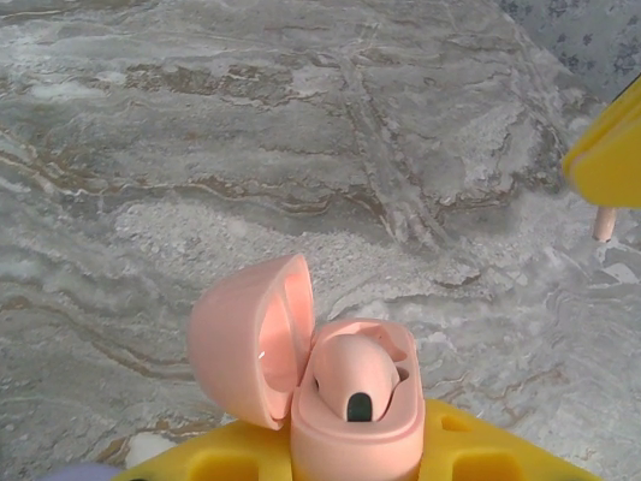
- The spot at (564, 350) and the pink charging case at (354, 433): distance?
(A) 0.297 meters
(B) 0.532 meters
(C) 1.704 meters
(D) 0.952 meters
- A
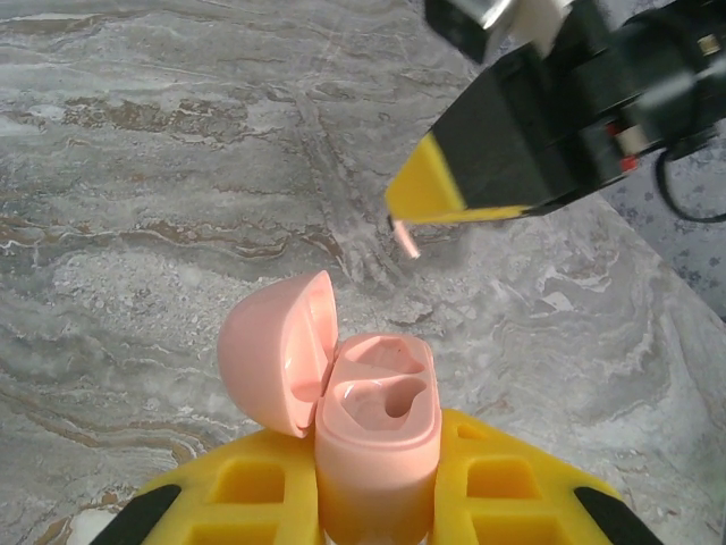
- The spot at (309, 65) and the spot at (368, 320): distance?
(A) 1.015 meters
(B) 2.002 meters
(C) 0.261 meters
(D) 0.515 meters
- C
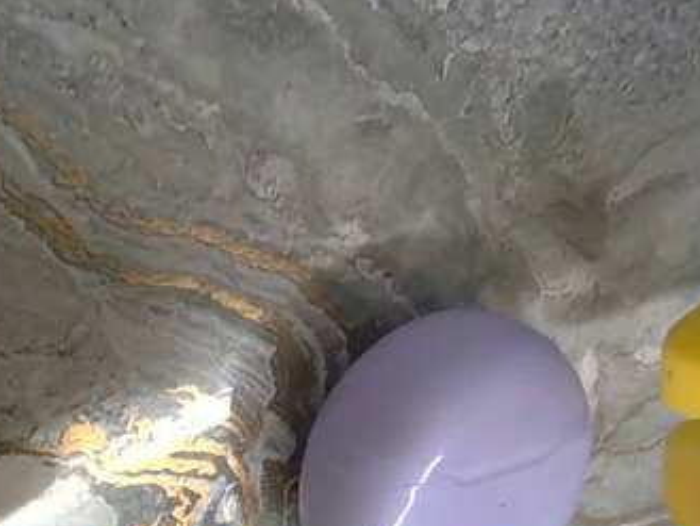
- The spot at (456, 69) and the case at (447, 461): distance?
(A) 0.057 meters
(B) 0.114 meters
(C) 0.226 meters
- A
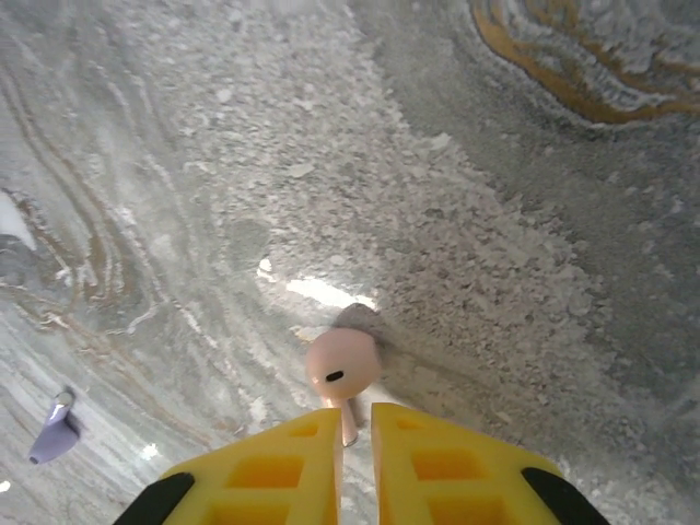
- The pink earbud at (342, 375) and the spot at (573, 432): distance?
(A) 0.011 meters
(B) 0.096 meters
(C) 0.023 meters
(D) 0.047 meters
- D
